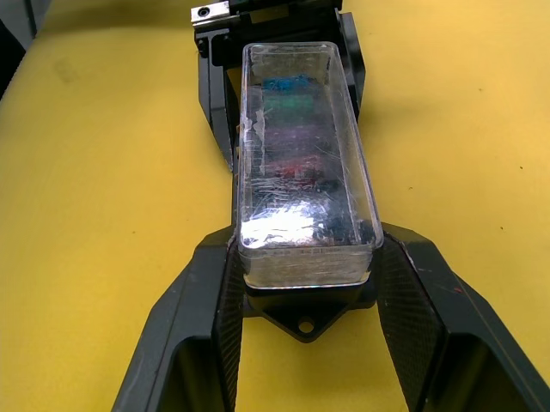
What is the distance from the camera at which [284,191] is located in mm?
95

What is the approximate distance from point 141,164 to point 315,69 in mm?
91

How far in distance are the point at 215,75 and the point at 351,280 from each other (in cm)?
11.7

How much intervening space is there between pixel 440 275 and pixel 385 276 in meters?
0.02

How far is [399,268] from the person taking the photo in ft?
0.25

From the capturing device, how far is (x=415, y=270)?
6.9 cm

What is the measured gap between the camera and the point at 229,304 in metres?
0.07

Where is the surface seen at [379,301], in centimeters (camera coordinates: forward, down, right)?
(9.3, 2.7, 2.9)

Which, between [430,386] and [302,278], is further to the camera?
[302,278]

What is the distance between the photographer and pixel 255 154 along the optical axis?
0.342 ft

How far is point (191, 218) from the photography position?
5.65 inches

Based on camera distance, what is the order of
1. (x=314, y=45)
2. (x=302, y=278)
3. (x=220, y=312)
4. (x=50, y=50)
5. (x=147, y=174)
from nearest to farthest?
(x=220, y=312) < (x=302, y=278) < (x=314, y=45) < (x=147, y=174) < (x=50, y=50)

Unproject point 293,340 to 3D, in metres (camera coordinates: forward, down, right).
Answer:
(0.110, 0.044, 0.006)

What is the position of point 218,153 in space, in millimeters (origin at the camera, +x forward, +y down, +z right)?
(161, -24, -26)

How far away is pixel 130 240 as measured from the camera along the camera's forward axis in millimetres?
140

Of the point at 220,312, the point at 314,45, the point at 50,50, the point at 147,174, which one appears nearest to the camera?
the point at 220,312

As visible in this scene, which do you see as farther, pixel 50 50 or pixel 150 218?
pixel 50 50

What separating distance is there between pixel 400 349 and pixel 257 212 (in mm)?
47

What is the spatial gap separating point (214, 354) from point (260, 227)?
3.5cm

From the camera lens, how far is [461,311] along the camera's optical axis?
6.1 cm

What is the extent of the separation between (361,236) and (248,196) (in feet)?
0.10

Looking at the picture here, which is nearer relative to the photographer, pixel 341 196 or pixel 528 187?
pixel 341 196

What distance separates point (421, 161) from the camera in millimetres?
152
